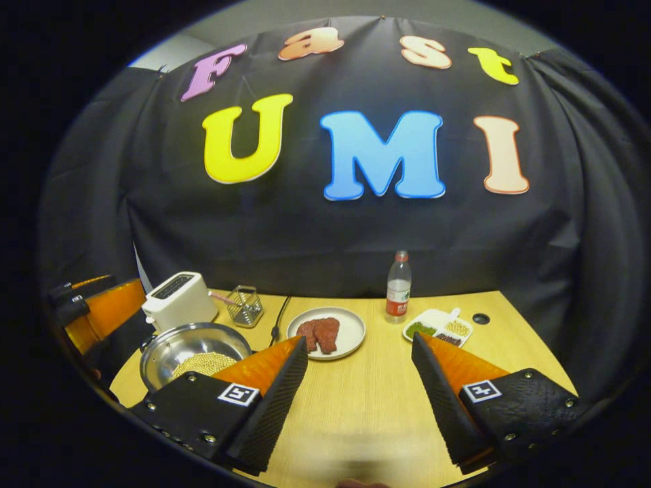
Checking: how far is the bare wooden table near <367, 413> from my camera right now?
Around 28.1 cm
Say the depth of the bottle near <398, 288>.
Around 50.9 cm
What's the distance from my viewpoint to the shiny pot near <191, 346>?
Around 39.5 cm
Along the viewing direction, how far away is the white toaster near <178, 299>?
Around 45.1 cm
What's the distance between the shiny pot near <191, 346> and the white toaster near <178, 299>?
Around 13.5 cm
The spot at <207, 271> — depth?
Around 74.7 cm
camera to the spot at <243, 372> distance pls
Around 9.1 cm
